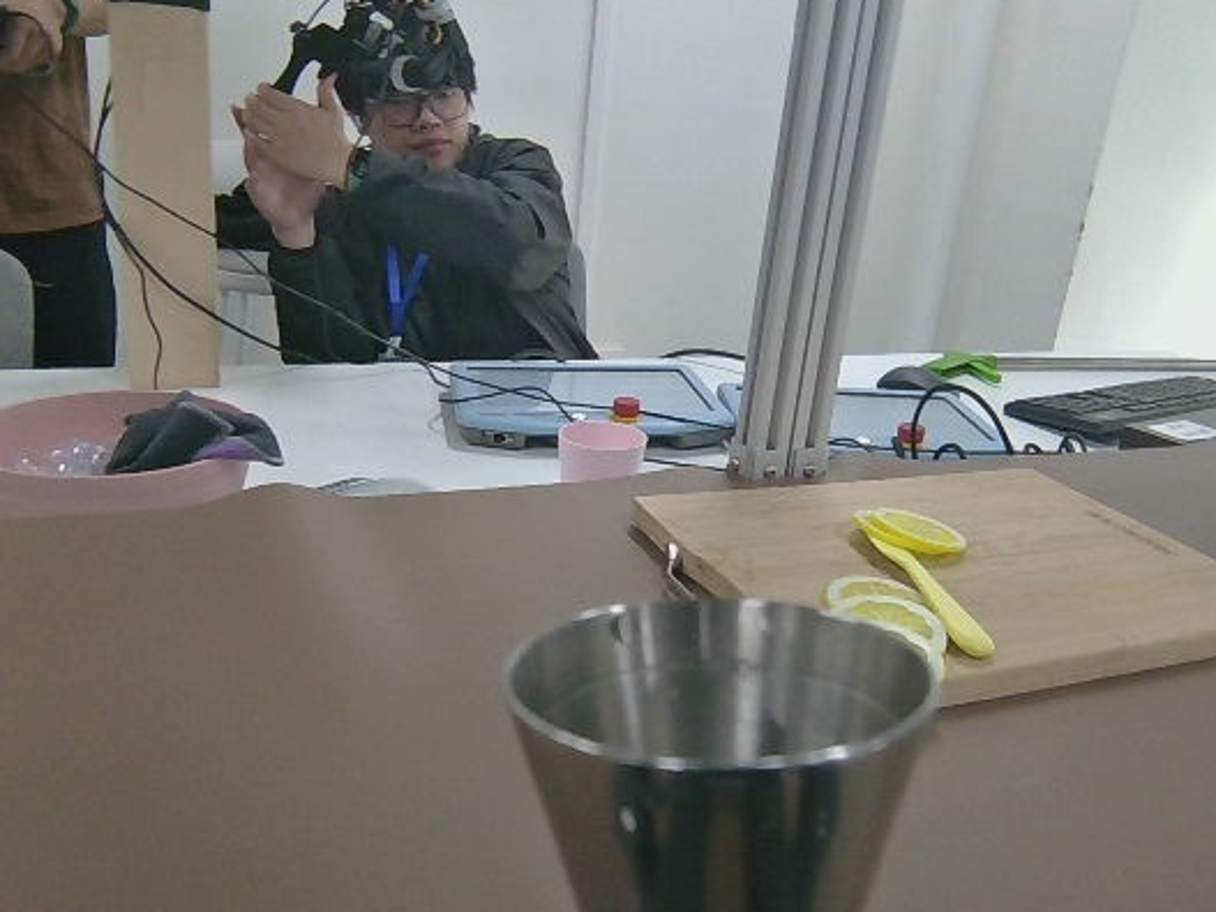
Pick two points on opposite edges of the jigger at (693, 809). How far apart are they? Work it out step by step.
Physical size ≈ 3.9 cm
Edges: (545, 809), (894, 809)
Apparent size = 894 − 545 = 349 px
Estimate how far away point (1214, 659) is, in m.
0.58
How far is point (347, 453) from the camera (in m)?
1.05
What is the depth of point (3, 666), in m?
0.47
